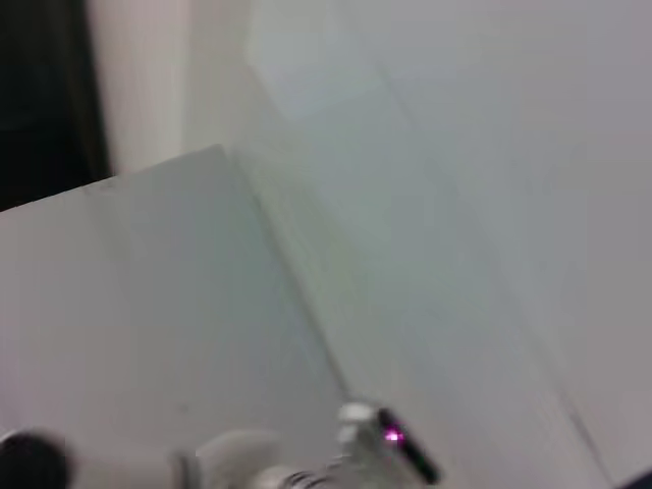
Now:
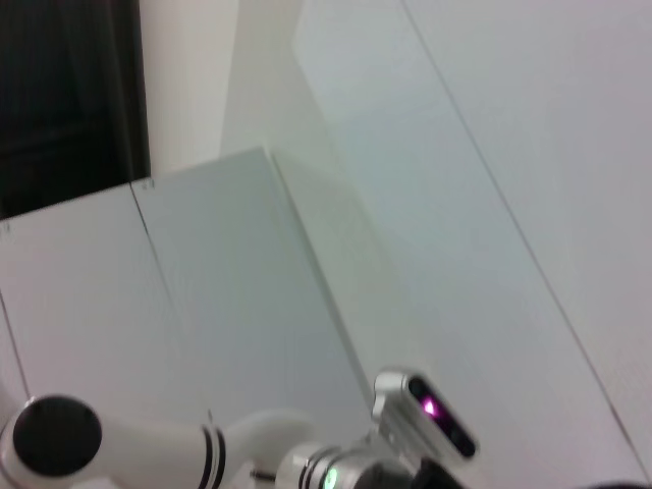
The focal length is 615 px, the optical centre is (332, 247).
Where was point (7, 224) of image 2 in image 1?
out of view
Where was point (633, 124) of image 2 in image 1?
[574, 141]
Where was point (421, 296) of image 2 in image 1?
[383, 297]
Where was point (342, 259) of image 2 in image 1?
[307, 258]
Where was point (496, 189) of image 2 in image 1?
[449, 197]
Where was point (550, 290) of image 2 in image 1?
[504, 295]
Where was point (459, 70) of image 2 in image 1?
[409, 81]
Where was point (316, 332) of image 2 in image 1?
[284, 329]
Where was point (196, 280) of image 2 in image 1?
[160, 283]
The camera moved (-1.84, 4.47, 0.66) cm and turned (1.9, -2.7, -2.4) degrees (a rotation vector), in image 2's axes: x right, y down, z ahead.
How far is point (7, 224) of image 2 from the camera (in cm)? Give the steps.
In image 1: out of view, so can't triangulate
Depth ≈ 160.4 cm
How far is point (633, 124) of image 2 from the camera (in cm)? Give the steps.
In image 1: (574, 141)
Lens distortion: small
With the camera's turn undone = (574, 141) rotated by (-1.9, 2.7, 2.4) degrees = (611, 171)
Parallax in y = 171 − 124 = 47 px
Pixels from centre = 171 − 247 = -76 px
Depth = (focal length × move down − pixels from centre × move ahead) / parallax = (615 × 4.47 − (-76) × 0.66) / 47 = (2749.05 − (-50.16)) / 47 = 2799.21 / 47 = 59.6 cm
